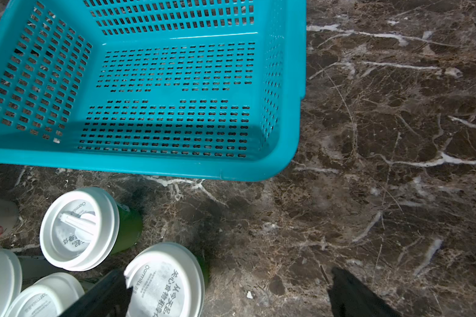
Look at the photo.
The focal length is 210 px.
For the fingers to point right at the basket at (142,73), the wrist-cam view says move up.
The axial distance from the jaws to the yogurt cup at (89,227) is 8.4 cm.
The side offset from the fingertips to the yogurt cup at (89,227) works out to 13.1 cm left.
To line up with the basket, the gripper must shift left.
Counting only the direction the gripper points, the basket is ahead of the jaw tips by 28.4 cm.
